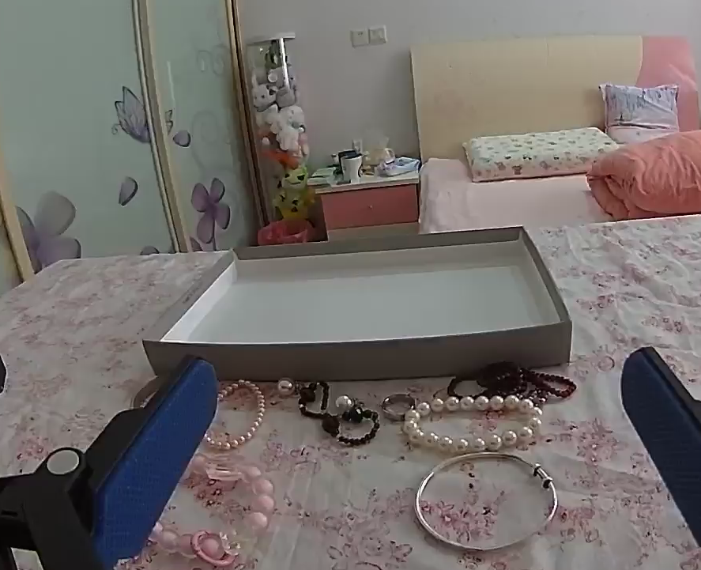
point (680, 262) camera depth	41 cm
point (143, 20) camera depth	145 cm
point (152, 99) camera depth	158 cm
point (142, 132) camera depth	156 cm
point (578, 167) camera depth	175 cm
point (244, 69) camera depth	229 cm
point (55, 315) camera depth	52 cm
